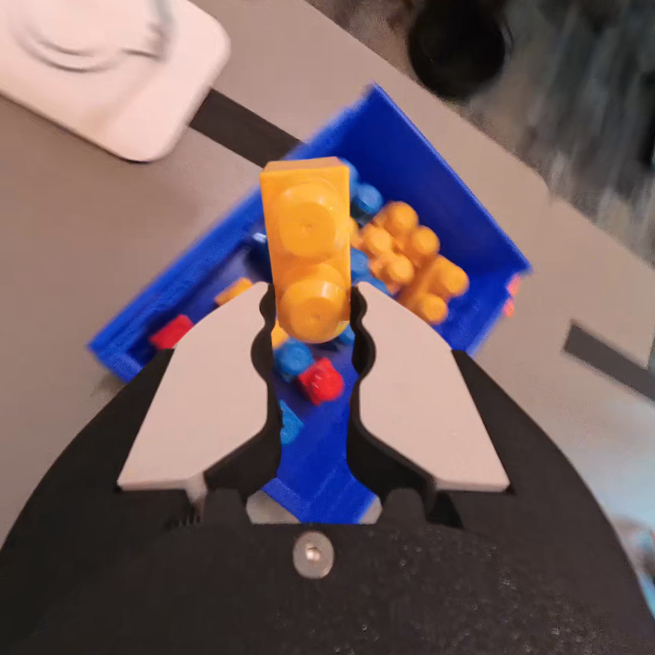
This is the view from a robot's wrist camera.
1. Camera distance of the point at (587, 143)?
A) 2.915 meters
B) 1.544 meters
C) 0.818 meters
B
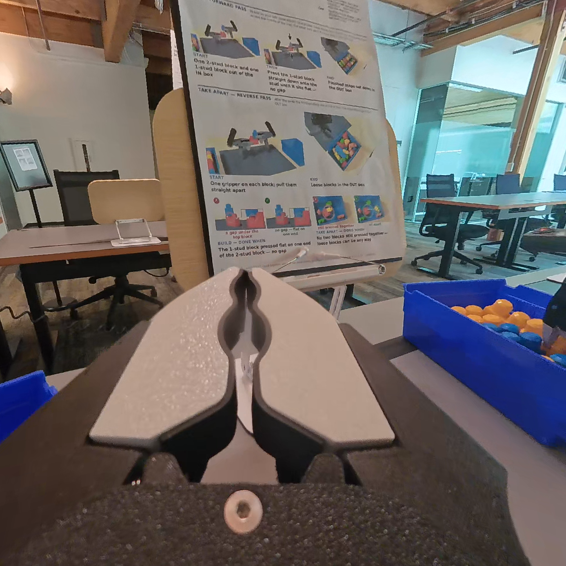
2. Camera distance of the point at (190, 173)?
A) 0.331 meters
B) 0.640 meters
A
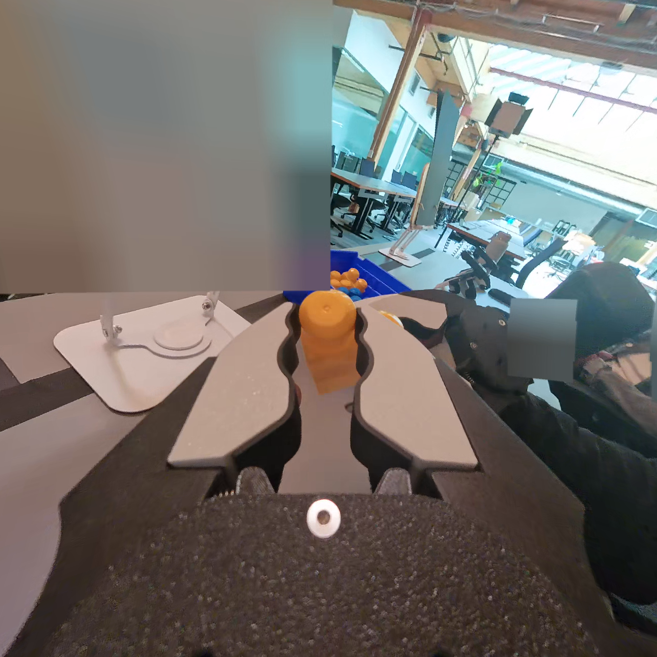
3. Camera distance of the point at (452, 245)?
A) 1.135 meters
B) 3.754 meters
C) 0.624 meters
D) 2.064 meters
B
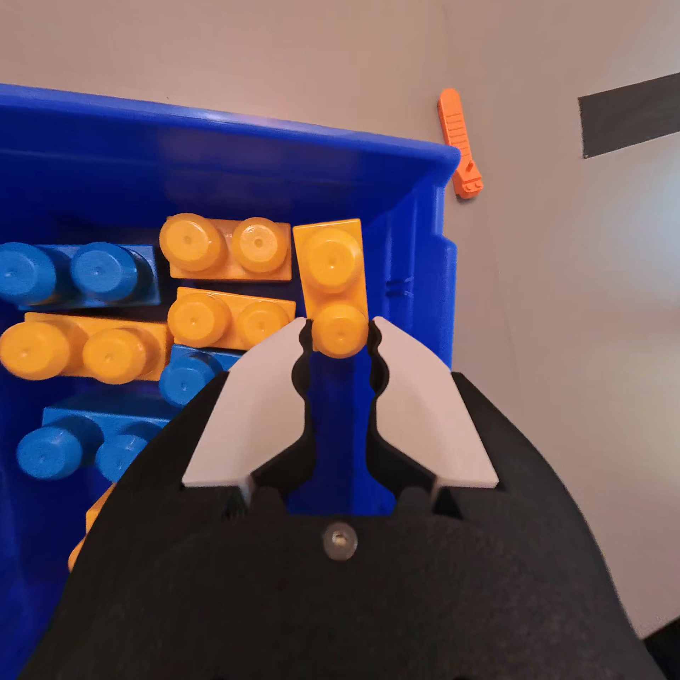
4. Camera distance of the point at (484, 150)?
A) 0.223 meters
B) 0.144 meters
A
